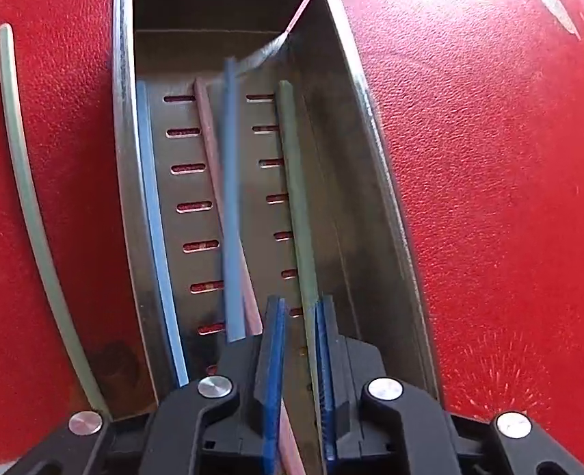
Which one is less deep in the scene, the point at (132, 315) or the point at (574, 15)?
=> point at (132, 315)
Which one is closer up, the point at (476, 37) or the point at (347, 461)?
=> point at (347, 461)
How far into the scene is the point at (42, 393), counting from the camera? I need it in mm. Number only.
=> 127
